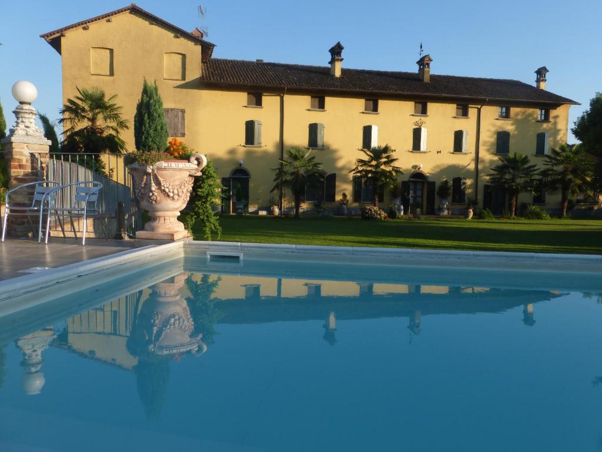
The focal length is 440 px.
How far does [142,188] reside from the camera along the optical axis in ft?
22.9

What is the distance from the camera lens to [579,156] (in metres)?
22.2

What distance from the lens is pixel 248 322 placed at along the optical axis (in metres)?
3.81

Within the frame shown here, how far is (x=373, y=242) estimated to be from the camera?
9.86 m

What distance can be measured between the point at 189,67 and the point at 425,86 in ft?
39.7

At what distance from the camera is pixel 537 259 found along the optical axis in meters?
6.45

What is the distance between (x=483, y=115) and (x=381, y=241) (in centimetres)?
1682

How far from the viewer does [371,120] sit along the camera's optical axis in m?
22.5

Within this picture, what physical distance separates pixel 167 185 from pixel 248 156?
49.3ft

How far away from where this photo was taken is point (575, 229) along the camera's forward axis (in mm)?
14914

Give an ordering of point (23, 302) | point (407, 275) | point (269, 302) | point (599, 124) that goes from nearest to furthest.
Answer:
point (23, 302) → point (269, 302) → point (407, 275) → point (599, 124)

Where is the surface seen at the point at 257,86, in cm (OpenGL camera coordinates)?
(-208, 662, -2097)

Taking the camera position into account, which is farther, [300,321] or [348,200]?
[348,200]

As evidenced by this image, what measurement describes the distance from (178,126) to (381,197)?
1051 cm

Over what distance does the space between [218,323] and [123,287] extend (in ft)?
5.58

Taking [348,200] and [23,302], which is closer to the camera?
[23,302]

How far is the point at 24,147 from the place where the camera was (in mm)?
7000

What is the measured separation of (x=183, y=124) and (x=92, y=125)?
3.93 meters

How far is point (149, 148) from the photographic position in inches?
668

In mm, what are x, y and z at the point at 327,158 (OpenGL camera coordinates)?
(1353, 3404, -22375)

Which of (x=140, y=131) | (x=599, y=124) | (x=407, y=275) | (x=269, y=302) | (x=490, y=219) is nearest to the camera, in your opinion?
(x=269, y=302)

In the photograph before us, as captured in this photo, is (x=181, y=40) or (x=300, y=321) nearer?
(x=300, y=321)

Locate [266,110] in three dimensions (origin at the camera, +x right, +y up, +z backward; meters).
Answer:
(-1.71, 5.64, -21.59)
